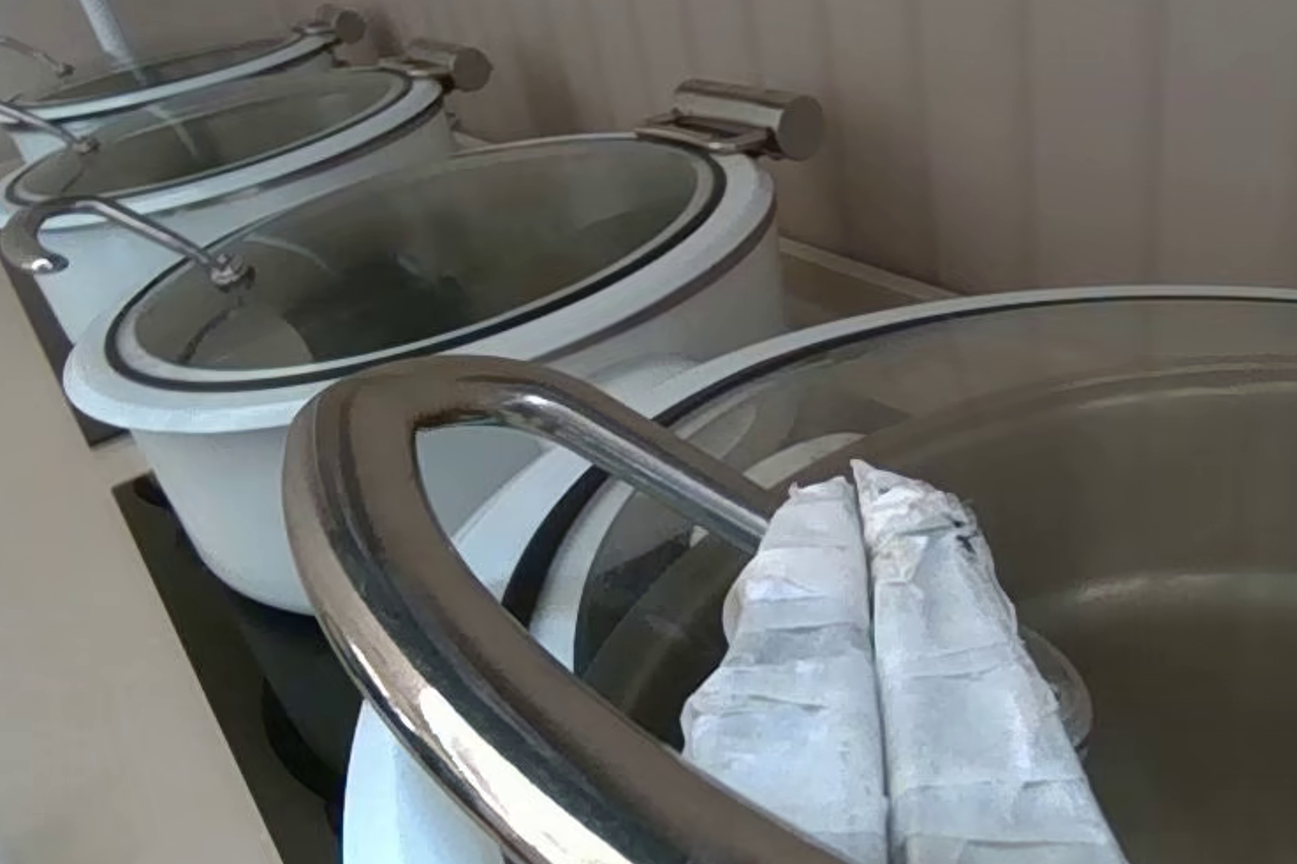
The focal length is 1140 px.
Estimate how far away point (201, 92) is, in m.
0.931
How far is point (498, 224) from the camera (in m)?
0.619
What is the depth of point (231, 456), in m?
0.441
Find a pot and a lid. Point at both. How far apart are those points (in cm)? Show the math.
Pot: pixel (613, 217), depth ≈ 58.5 cm
Lid: pixel (229, 125), depth ≈ 86.9 cm
Offset in the image plane ≈ 37.4 cm
Depth offset = 86.9 − 58.5 = 28.4 cm
Straight-line distance = √(offset in the image plane² + depth offset²) = √(37.4² + 28.4²) = 47.0 cm
